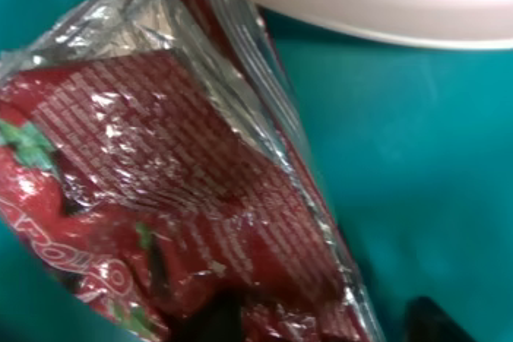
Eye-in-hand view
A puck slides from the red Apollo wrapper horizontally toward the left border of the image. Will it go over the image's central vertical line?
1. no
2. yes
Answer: 1
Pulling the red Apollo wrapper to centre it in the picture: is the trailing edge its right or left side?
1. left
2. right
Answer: 1
